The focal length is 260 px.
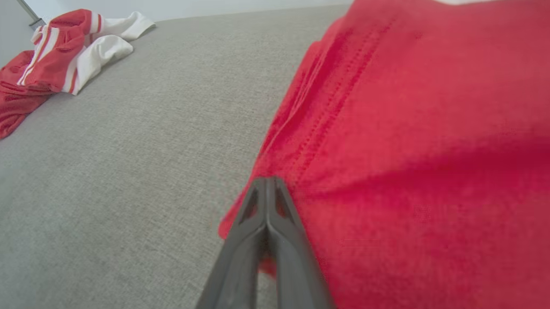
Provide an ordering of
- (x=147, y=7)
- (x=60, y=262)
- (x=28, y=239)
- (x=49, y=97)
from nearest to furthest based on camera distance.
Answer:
(x=60, y=262)
(x=28, y=239)
(x=49, y=97)
(x=147, y=7)

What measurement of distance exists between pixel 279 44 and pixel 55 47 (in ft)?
0.948

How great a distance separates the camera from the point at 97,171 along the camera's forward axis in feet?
0.609

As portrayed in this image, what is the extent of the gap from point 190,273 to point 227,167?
0.057 metres

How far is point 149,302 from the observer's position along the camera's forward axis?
11.1cm

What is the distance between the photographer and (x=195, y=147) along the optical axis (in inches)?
6.43

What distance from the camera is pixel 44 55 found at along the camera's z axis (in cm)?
30.7

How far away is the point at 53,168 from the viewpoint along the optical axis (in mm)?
217

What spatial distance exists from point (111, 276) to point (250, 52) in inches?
7.40

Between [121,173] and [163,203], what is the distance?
0.053m

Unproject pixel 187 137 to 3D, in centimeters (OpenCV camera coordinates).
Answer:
(-5.7, -1.1, 17.4)

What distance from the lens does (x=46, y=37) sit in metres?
0.325

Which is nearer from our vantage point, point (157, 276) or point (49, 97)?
point (157, 276)

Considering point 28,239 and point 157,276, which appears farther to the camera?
point 28,239

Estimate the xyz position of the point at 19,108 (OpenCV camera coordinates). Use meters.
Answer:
(-0.315, -0.057, 0.317)

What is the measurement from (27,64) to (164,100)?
13.28 inches

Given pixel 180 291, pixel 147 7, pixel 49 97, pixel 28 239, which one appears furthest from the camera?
pixel 147 7

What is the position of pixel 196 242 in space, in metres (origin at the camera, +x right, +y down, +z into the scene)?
(-0.037, 0.042, 0.120)

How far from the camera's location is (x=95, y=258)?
0.138 metres

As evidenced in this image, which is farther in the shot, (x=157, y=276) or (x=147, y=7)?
(x=147, y=7)

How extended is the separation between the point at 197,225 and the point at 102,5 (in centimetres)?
87.9

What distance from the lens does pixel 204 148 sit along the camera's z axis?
0.160 meters

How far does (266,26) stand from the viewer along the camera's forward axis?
256 mm
